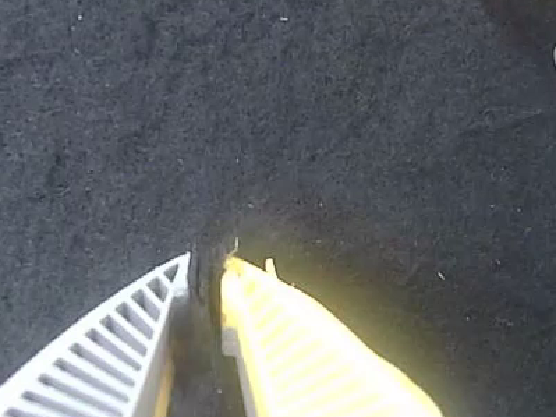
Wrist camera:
In this image, which is closer: point (103,335) or the table at (42,67)? Of point (103,335) and the table at (42,67), the lower depth value goes to point (103,335).
In this image, which is closer: point (127,43) or point (226,329)? Of point (127,43) and point (226,329), the lower depth value goes to point (226,329).
distance the table at (42,67) and point (257,62) The distance separating the table at (42,67) and point (257,62) is roughly 5.4 cm.
Please compute the straight-line distance between point (441,370) and point (226,329). In the real scene, point (441,370) and point (226,329) are separated by 5.5 cm, point to point.
How far from the camera would you say point (402,321) is? Along the camera's viewing axis, point (402,321) is 14.7 cm out.
Give me the depth of point (257,62). The distance from the camera to point (257,62) is 15.8 cm.
